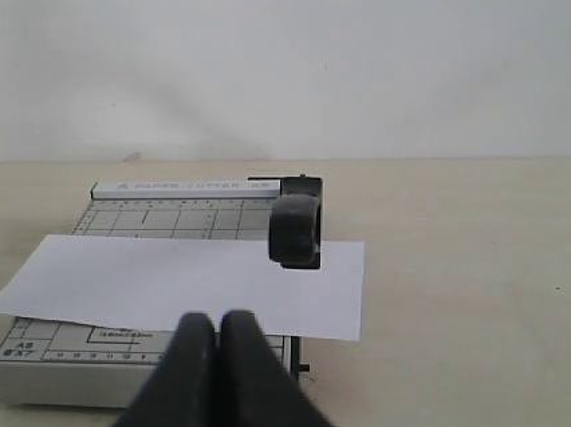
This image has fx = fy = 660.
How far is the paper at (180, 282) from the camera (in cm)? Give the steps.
True size: about 24.0 cm
Edge pixels: (17, 275), (362, 291)
Size in the image = sqrt((362 - 17)^2 + (291 - 275)^2) = 345 px
Distance from the camera = focal length * true size / size in the image = 660 * 24.0 / 345 = 45.9 cm
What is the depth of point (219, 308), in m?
0.419
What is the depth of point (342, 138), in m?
0.691
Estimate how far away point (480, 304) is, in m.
0.464
